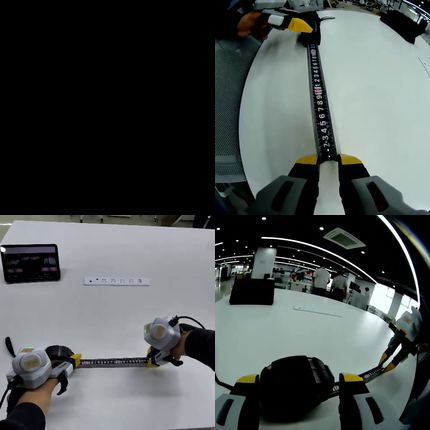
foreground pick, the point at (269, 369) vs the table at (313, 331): The point at (269, 369).
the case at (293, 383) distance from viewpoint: 60 mm.
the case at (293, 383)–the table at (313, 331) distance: 252 mm.
